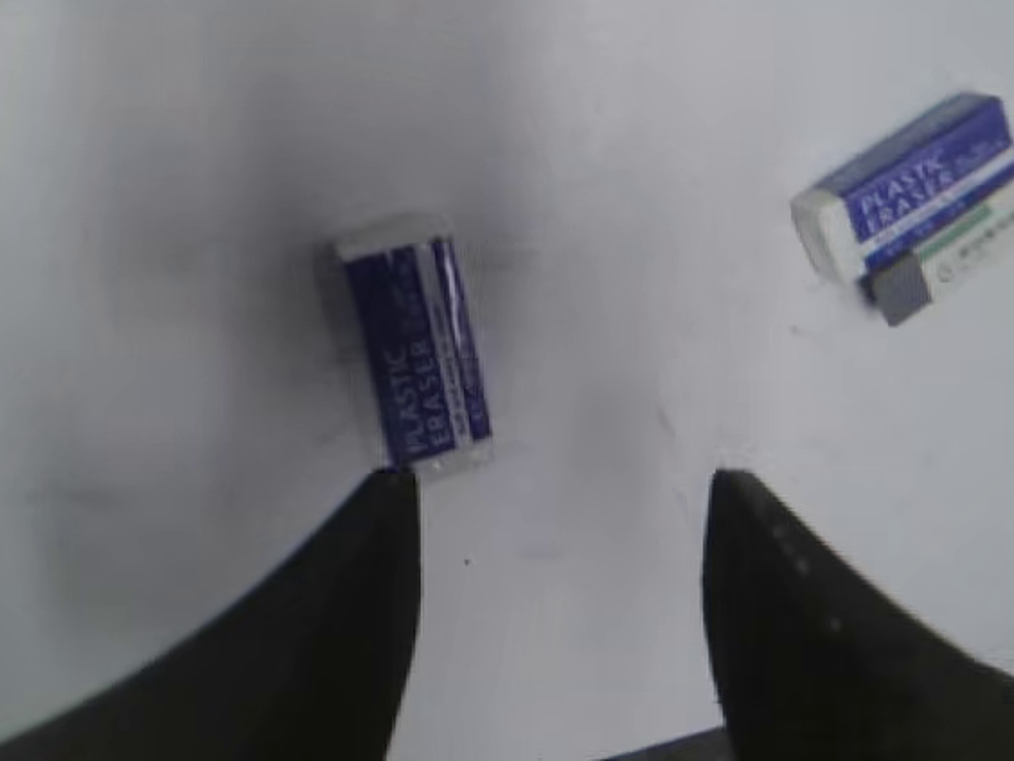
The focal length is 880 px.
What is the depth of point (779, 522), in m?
0.101
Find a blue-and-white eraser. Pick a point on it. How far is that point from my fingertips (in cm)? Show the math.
Where the fingertips would meet: at (563, 557), depth ≈ 12.0 cm
Blue-and-white eraser: at (912, 184), depth ≈ 18.7 cm
Ahead = object depth − fingertip depth = 18.7 − 12.0 = 6.7 cm
Right of the fingertips ≈ 7.5 cm
Down from the fingertips ≈ -5.9 cm
Total distance = √(ahead² + right² + down²) = √(6.7² + 7.5² + (-5.9)²) = 11.7 cm
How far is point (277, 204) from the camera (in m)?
0.155
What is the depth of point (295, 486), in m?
0.173
